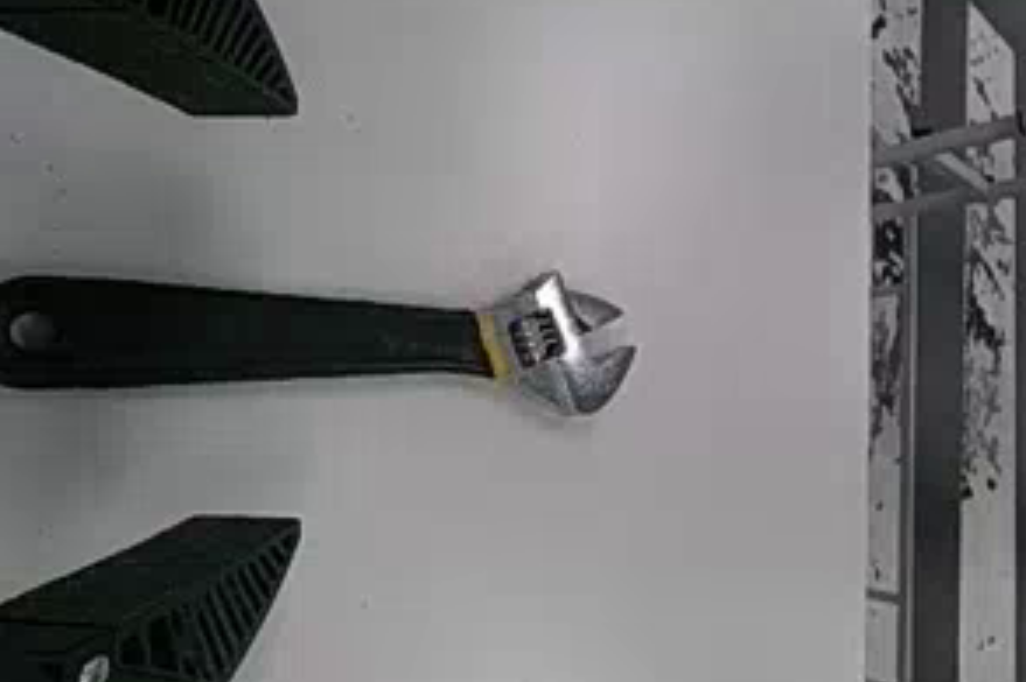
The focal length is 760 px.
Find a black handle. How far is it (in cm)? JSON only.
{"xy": [57, 334], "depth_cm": 17.2}
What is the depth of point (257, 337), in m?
0.198
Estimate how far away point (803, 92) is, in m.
0.396
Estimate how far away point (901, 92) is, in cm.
215.5
